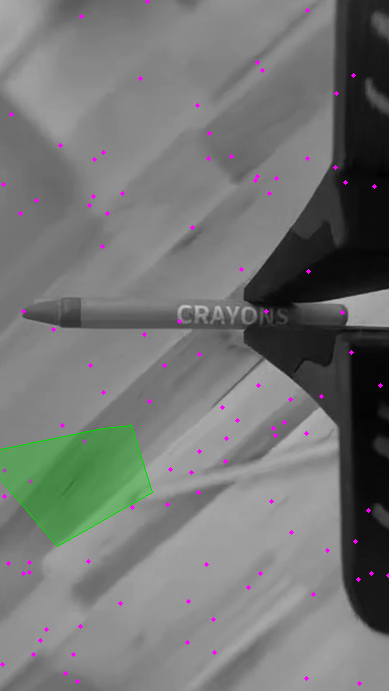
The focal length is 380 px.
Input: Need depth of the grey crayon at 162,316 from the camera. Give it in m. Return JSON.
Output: {"value_m": 0.095}
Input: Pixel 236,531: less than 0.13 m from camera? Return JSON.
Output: {"value": false}
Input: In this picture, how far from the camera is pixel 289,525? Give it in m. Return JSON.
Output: {"value_m": 0.236}
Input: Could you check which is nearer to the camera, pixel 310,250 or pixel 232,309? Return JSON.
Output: {"value": "pixel 310,250"}
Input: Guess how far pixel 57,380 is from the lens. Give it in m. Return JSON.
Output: {"value_m": 0.231}
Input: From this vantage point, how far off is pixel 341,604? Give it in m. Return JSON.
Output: {"value_m": 0.238}
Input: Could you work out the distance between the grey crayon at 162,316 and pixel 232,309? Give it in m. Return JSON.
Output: {"value_m": 0.019}
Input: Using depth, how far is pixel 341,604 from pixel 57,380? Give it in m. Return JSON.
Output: {"value_m": 0.231}
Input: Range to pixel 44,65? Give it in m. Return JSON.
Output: {"value_m": 0.219}
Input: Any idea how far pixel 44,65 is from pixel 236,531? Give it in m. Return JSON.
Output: {"value_m": 0.305}
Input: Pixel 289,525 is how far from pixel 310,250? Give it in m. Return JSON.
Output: {"value_m": 0.217}
